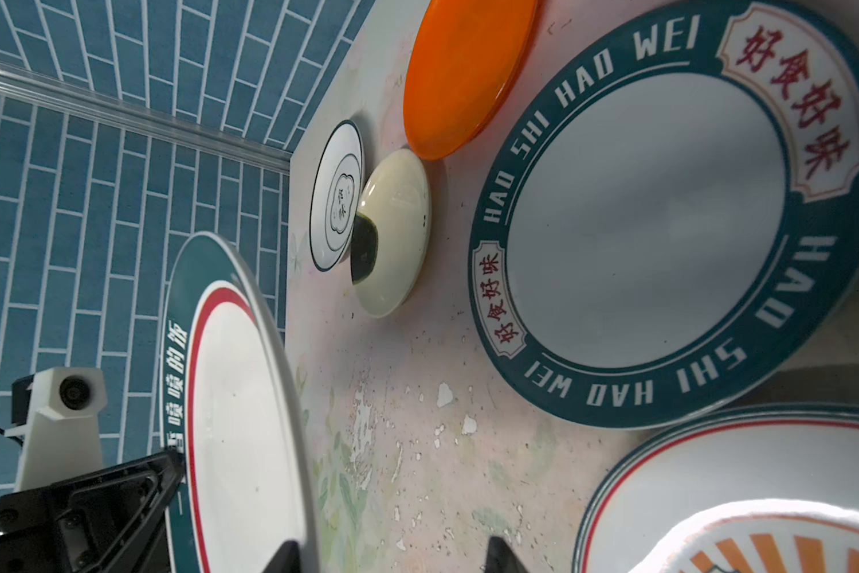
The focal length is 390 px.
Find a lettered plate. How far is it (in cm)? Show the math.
Pixel: (681, 204)
Edge pixels: (538, 94), (816, 326)
Span in the image = √((816 - 538)² + (326 - 94)²) = 362 px
True span ≈ 17.1 cm
Depth = focal length · true span / span in the image = 390 · 17.1 / 362 = 18.4 cm
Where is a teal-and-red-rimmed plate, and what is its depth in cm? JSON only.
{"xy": [241, 508], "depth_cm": 15.6}
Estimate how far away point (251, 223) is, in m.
0.800
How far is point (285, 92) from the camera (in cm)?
66.8
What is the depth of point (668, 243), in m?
0.177
